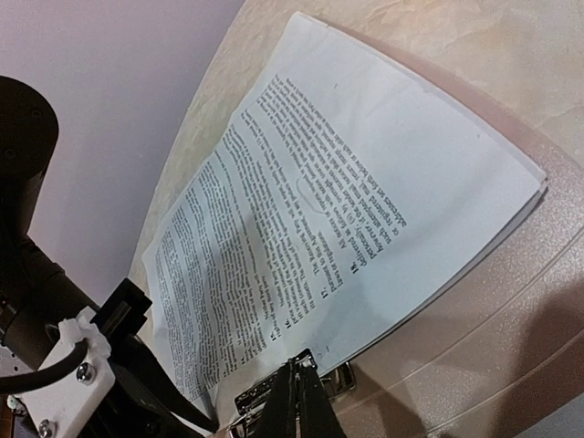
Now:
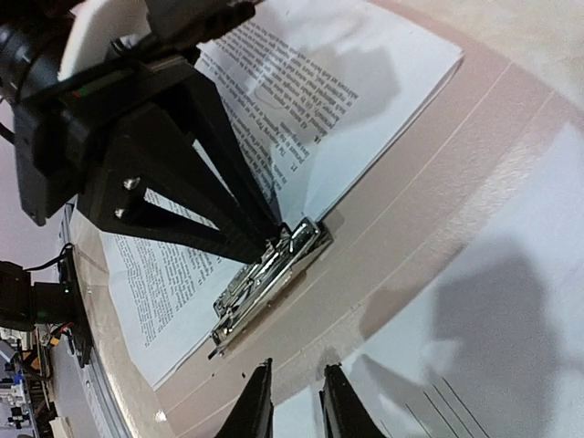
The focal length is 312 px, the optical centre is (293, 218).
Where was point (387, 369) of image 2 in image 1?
out of view
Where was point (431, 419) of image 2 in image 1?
out of view
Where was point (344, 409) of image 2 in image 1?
on the gripper
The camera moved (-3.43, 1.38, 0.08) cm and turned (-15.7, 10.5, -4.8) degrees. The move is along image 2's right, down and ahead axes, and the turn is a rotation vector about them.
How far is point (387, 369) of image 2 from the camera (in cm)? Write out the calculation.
Same point in image 1: out of view, so can't triangulate
Depth ≈ 10.9 cm
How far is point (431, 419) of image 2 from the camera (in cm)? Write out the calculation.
Same point in image 1: out of view, so can't triangulate
Depth ≈ 9.4 cm
